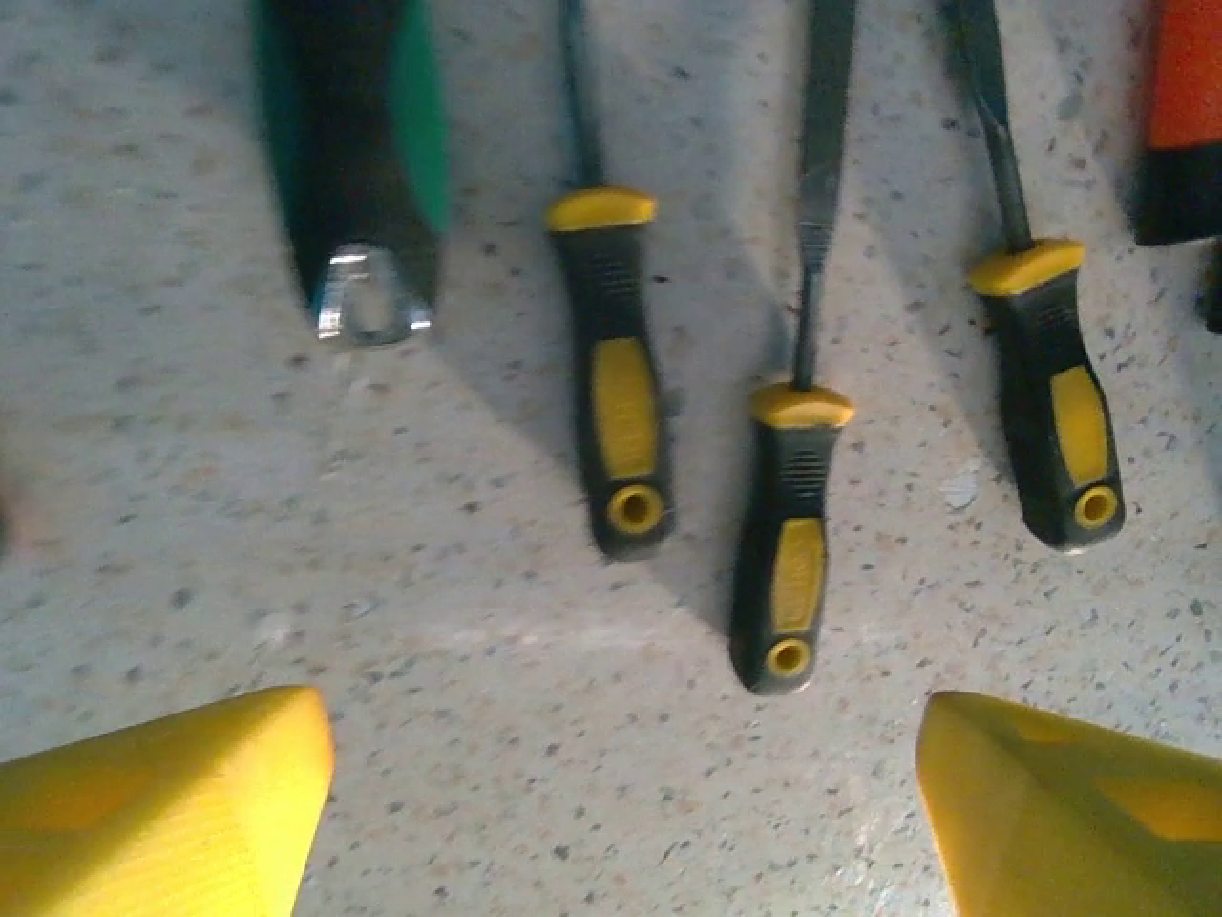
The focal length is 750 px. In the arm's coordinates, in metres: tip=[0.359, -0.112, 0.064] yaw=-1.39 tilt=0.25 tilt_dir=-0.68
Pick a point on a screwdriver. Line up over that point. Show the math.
Screwdriver: pixel (1054, 405)
Spot straight below the gripper: (571, 558)
Offset right in the image ~ 0.085 m
Offset up in the image ~ 0.029 m
Image right, in the arm's axes = (cos(yaw), sin(yaw)) = (cos(-1.39), sin(-1.39)) = (0.180, -0.984)
Image up, in the arm's axes = (-sin(yaw), cos(yaw)) = (0.984, 0.180)
Move = offset right * image right + offset up * image up = 0.085 * (0.180, -0.984) + 0.029 * (0.984, 0.180) = (0.044, -0.078) m
Goal = tip + move = (0.359, -0.112) + (0.044, -0.078) = (0.403, -0.190) m
Length of the move = sqrt(0.044**2 + (-0.078)**2) = 0.090 m
Lined up before moving (within 0.02 m)? 0.090 >= 0.02, so no
